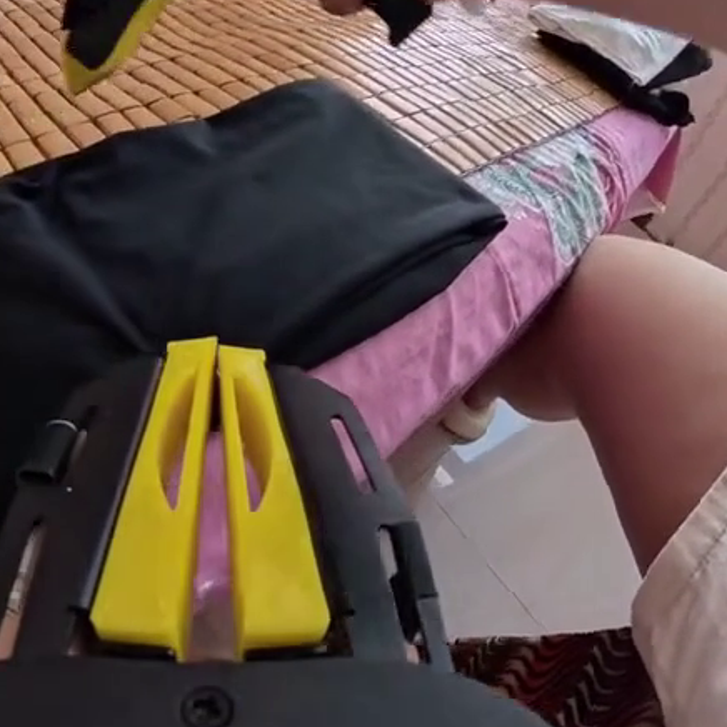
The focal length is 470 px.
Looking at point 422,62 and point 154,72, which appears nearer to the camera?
point 154,72

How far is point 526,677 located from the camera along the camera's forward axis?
0.369m

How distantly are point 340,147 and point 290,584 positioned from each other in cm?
34.8

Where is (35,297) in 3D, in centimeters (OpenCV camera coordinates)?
(-16.6, -3.3, 19.8)

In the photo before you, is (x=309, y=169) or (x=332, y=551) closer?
(x=332, y=551)

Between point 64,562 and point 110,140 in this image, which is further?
point 110,140

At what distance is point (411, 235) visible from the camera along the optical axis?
0.303 m

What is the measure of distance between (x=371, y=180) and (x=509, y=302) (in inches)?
5.46

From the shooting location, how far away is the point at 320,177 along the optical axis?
0.319 metres

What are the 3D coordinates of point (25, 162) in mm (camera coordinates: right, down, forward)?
(-236, -148, 258)

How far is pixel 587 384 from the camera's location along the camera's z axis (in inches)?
16.37

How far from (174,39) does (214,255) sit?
15.10 inches

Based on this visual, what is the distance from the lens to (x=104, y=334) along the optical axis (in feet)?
0.669

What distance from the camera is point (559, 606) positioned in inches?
32.33

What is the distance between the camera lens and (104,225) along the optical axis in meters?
0.239

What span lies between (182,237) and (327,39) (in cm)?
41.6

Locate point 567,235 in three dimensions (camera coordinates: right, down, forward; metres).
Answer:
(0.203, -0.117, 0.437)

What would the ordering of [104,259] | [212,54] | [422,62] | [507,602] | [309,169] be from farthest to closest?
[507,602] → [422,62] → [212,54] → [309,169] → [104,259]

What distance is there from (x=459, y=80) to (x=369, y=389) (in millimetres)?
455

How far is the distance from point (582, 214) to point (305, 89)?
0.997 feet

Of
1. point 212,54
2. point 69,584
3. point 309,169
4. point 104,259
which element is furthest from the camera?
point 212,54

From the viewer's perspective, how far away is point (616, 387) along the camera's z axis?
37.7cm

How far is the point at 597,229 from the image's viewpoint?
487mm
